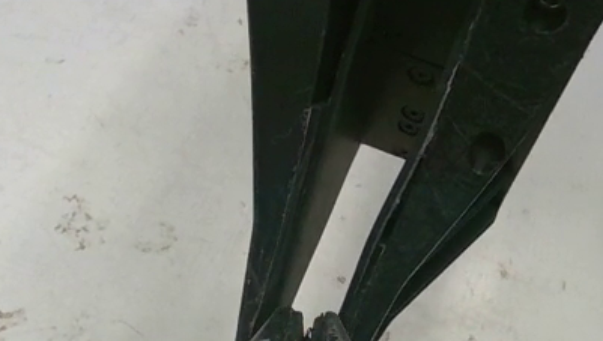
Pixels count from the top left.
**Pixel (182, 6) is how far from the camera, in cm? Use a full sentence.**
Pixel (182, 6) sits 50.4 centimeters from the camera.

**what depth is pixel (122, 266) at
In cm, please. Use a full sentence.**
The camera depth at pixel (122, 266) is 37.3 centimeters.

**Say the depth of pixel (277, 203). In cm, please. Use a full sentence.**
Pixel (277, 203) has a depth from the camera of 16.4 centimeters.

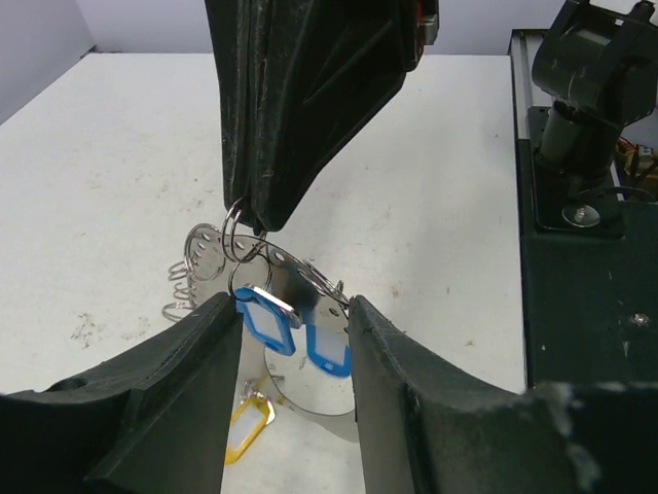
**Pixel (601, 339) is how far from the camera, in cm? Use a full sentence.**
Pixel (601, 339) sits 32.8 centimeters from the camera.

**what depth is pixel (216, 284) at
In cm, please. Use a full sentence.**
The camera depth at pixel (216, 284) is 16.6 centimeters.

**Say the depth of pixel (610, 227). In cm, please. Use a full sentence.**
Pixel (610, 227) has a depth from the camera of 39.3 centimeters.

